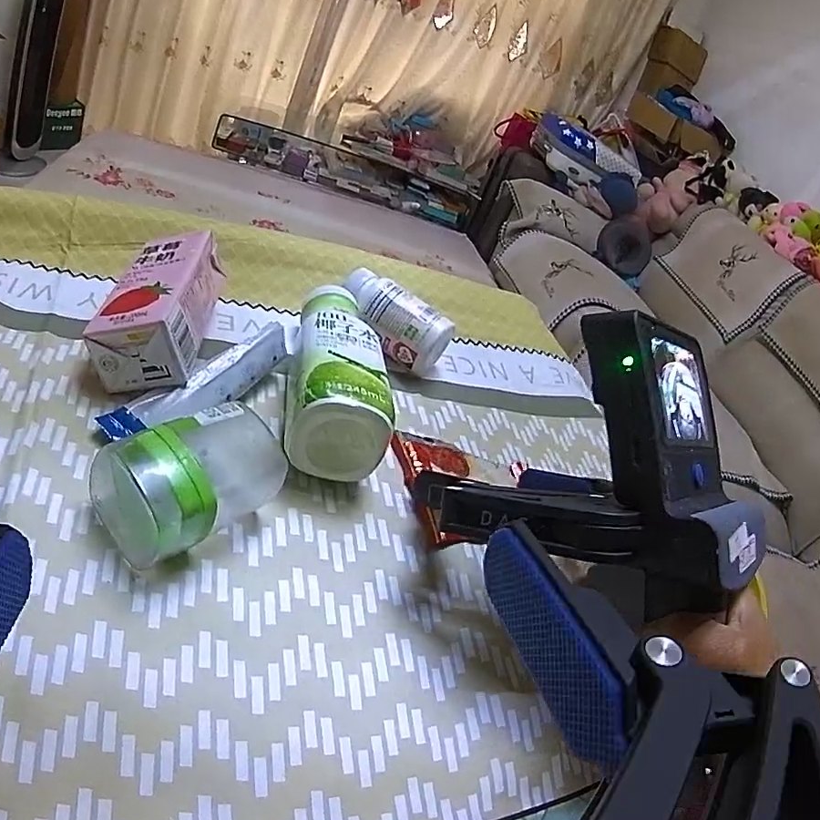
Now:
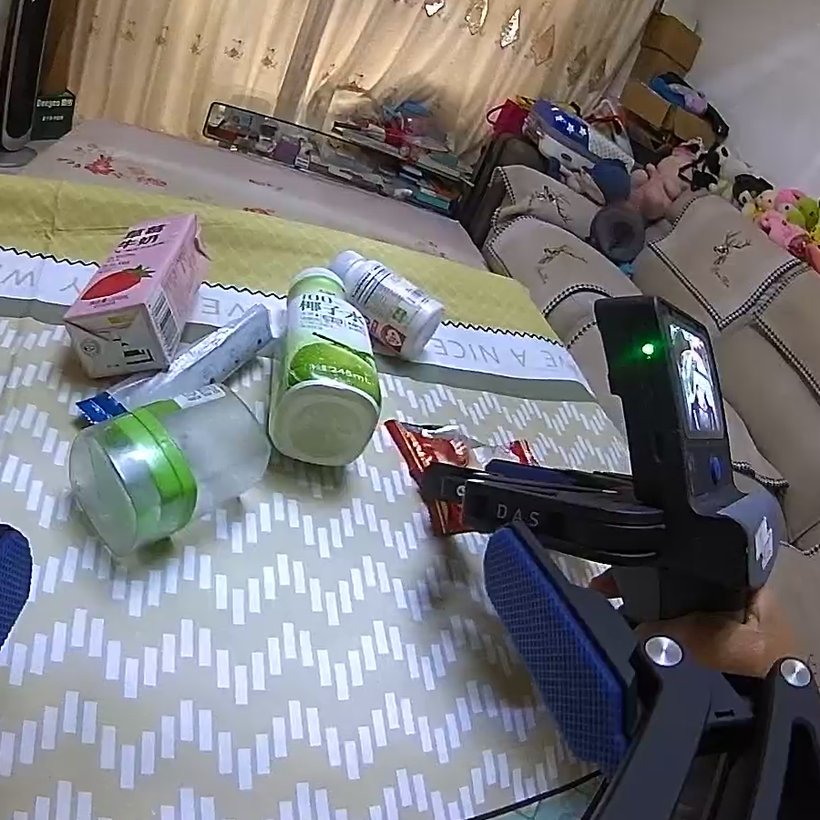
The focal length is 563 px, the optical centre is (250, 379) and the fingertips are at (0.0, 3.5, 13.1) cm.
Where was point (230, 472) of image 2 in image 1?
[247, 487]
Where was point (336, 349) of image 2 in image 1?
[351, 367]
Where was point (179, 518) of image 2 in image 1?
[198, 533]
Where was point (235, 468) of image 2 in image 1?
[252, 484]
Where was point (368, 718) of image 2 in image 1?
[380, 728]
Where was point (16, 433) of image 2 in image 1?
[36, 446]
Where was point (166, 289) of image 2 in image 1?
[184, 306]
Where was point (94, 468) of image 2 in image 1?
[115, 483]
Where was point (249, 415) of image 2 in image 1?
[266, 432]
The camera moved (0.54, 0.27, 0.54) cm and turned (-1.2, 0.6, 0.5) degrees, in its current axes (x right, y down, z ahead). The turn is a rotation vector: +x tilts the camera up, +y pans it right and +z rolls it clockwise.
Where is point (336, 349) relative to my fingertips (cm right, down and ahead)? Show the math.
In image 1: (351, 367)
Lens distortion: small
With the camera's turn undone = (351, 367) rotated by (1.2, -0.6, -0.5) degrees = (345, 354)
Shift in x = 345 - 336 = 9 px, too small to triangulate
Estimated depth: about 27.8 cm
Right of the camera = (x - centre x) * depth / focal length = (336 - 250) * 27.8 / 563 = 4.2 cm
Down from the camera = (y - centre y) * depth / focal length = (349 - 379) * 27.8 / 563 = -1.5 cm
From the fingertips = (right, down, depth) - fingertips = (4.2, -1.5, 27.8) - (0.0, 3.5, 13.1) = (4.2, -5.0, 14.7) cm
Between the fingers? no
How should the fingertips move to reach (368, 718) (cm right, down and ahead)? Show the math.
In image 1: (380, 728)
Lens distortion: too large to triangulate
Estimated depth: about 19.1 cm
Right of the camera: about 4.7 cm
Down from the camera: about 13.5 cm
From the fingertips = (right, down, depth) - fingertips = (4.7, 13.5, 19.1) - (0.0, 3.5, 13.1) = (4.7, 10.0, 6.0) cm
Between the fingers? no
